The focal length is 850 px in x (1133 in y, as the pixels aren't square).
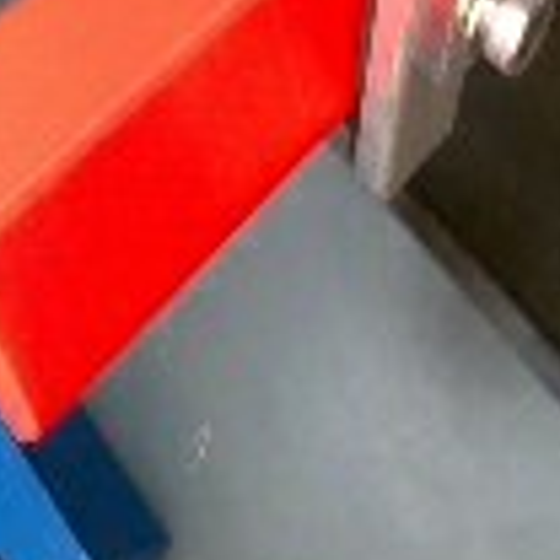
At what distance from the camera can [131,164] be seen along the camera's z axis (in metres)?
0.11

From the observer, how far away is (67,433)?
12.51 inches

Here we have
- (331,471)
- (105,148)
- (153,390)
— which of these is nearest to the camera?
(105,148)

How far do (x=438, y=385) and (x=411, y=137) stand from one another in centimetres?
15.5

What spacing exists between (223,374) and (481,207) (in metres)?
0.10

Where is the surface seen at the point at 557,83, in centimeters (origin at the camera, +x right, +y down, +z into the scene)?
(8.6, -4.6, 26.5)

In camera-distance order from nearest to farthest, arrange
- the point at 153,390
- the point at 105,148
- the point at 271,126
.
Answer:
the point at 105,148, the point at 271,126, the point at 153,390

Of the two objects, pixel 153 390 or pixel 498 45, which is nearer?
pixel 498 45

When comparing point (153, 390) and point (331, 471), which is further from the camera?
point (153, 390)

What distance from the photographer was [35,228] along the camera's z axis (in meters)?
0.10

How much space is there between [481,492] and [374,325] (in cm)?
5.3

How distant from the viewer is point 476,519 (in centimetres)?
27.5

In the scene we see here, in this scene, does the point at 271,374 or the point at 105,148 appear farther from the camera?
the point at 271,374

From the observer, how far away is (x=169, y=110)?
0.372 ft

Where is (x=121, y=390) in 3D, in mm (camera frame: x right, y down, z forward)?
(-62, 32, 330)

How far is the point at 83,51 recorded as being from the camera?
11.3 cm

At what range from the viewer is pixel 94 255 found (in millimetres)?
112

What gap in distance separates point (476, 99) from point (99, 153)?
19.1 cm

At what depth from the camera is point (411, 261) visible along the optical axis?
28.8 centimetres

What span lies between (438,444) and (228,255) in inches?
3.61

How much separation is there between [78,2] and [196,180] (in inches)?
1.00

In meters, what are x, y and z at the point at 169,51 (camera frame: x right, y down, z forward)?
(-0.015, -0.023, 0.113)

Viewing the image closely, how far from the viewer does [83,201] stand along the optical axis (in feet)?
0.35
